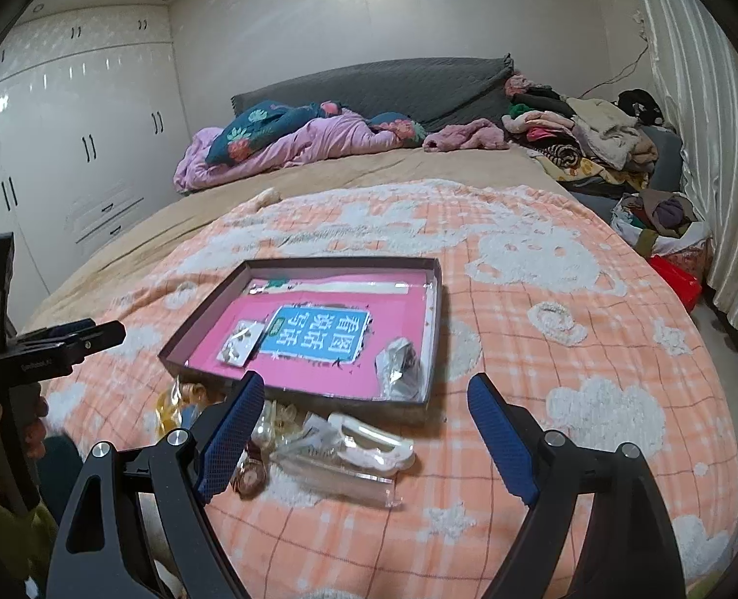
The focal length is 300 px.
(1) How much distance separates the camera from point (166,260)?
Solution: 25 inches
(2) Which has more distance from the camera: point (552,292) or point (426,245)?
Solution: point (426,245)
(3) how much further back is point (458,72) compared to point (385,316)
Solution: 46 inches
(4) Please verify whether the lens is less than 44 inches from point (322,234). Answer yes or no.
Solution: yes
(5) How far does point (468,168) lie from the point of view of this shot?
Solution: 38 inches
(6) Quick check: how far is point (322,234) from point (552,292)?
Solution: 17 inches
